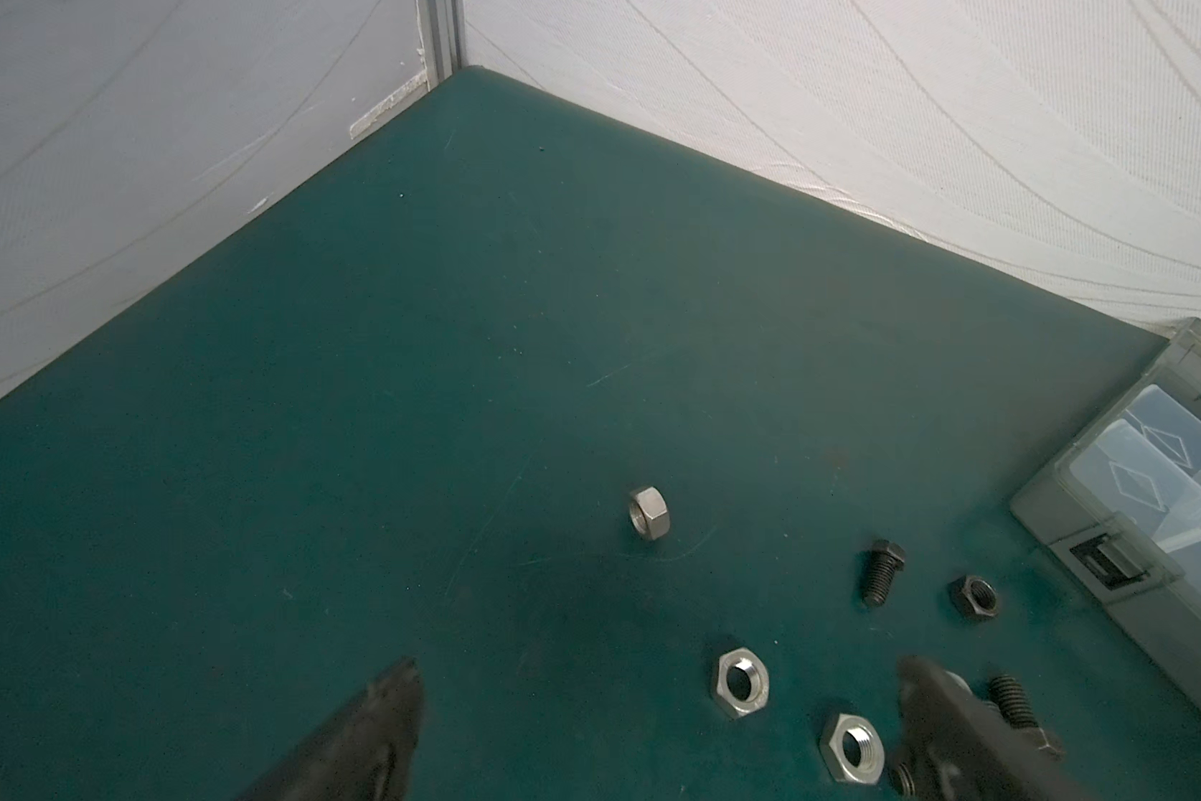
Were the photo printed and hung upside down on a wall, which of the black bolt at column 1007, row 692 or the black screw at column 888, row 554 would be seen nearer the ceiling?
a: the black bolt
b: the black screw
a: the black bolt

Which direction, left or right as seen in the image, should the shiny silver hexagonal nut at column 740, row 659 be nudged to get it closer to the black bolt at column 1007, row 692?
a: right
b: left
a: right

